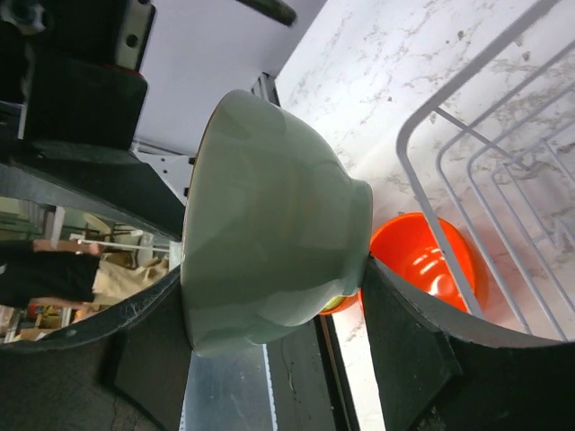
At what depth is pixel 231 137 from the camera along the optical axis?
0.396 ft

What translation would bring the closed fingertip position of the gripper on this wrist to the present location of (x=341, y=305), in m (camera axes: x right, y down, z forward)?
(0.056, 0.066, 0.191)

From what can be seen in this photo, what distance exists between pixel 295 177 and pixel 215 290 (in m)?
0.047

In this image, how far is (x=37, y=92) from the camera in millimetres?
148

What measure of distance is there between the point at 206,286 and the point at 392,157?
1.085ft

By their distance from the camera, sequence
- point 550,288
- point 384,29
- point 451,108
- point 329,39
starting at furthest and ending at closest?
point 329,39 → point 384,29 → point 451,108 → point 550,288

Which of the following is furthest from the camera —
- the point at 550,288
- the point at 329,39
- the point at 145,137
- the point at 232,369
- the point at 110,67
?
the point at 145,137

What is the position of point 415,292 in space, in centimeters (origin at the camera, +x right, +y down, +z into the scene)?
(3.8, 2.2, 10.1)

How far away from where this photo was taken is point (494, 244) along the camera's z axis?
0.284 metres

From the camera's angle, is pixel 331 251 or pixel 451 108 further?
pixel 451 108

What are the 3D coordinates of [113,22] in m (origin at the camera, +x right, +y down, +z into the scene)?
(-0.078, -0.088, 0.158)

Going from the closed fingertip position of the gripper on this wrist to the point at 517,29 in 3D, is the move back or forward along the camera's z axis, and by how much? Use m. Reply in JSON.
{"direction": "forward", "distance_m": 0.040}

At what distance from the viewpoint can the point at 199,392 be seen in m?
0.695

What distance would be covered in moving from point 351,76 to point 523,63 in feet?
0.754

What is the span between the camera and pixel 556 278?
0.801 ft

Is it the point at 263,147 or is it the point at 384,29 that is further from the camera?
the point at 384,29

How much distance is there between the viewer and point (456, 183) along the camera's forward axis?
12.69 inches

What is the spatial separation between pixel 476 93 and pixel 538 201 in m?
0.119

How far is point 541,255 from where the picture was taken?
0.835ft

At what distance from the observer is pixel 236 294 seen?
114 mm

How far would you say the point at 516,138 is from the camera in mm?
286

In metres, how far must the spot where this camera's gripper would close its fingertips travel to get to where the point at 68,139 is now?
0.118

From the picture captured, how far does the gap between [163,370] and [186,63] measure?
0.716 m

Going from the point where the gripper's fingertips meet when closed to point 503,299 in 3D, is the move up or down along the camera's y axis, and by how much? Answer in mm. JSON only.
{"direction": "down", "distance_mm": 44}

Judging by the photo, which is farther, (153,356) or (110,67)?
(110,67)

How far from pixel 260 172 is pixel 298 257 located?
32mm

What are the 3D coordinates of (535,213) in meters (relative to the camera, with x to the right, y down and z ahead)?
(0.188, -0.002, 0.261)
